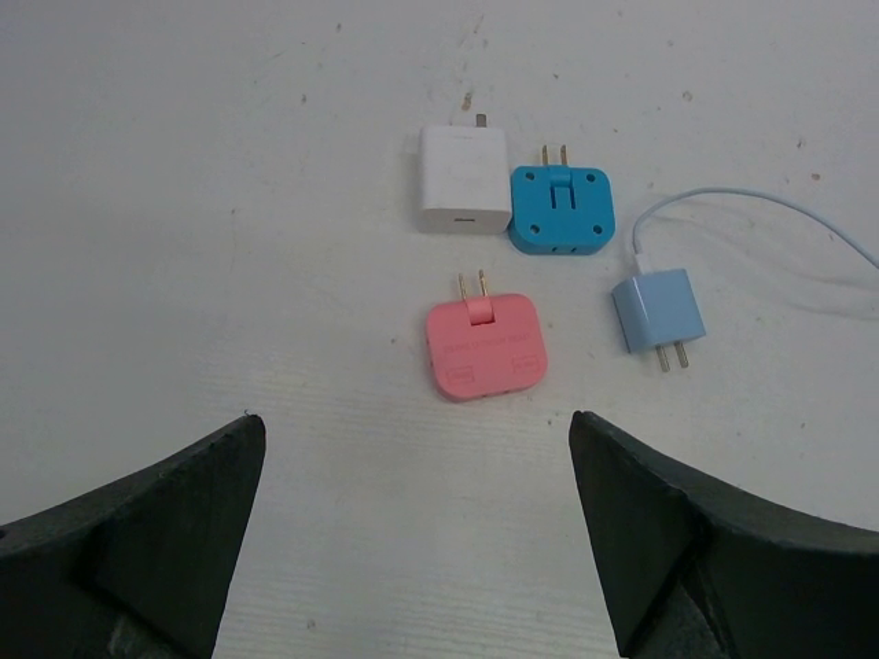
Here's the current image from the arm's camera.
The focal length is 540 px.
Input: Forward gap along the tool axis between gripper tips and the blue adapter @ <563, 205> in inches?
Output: Roughly 7.8 inches
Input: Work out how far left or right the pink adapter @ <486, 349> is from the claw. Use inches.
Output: 1.2 inches to the right
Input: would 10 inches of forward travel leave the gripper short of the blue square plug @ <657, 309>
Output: No
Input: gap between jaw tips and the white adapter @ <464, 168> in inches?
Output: Roughly 8.0 inches
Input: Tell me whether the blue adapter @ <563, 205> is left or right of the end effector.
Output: Right
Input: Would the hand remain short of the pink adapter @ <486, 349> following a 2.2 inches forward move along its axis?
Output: Yes
